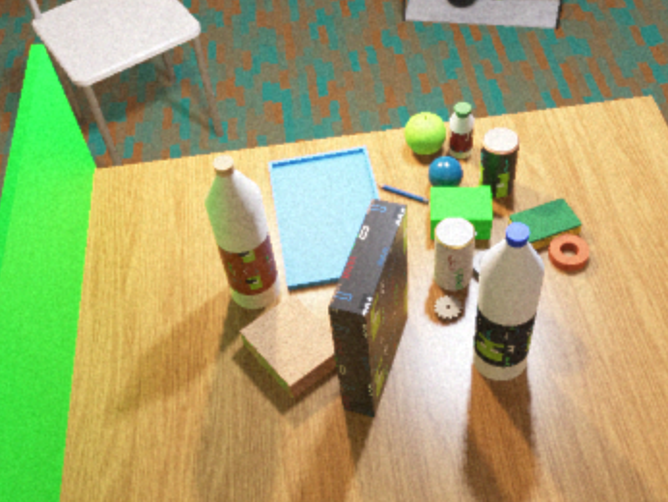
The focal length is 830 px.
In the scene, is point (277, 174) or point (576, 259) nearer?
point (576, 259)

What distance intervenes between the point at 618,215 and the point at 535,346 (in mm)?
328

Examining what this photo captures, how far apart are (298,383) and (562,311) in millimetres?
457

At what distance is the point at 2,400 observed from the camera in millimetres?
1081

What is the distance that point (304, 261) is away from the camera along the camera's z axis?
1482 mm

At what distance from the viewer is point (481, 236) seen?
58.21 inches

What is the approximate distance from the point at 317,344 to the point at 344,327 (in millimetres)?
232

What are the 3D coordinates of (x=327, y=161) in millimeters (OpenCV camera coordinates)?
(-13, -176, 1637)

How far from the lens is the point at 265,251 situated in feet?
4.393

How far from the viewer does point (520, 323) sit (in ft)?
3.871

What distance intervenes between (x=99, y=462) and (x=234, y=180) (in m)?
0.484

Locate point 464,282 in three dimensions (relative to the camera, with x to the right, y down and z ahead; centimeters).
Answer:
(22.1, 5.5, 140.3)

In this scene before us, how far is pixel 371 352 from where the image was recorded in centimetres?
114.7

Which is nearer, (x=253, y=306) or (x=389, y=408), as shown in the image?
(x=389, y=408)

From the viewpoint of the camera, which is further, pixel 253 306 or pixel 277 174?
pixel 277 174

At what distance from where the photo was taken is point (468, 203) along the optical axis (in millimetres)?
1468

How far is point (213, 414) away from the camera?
130.4 cm
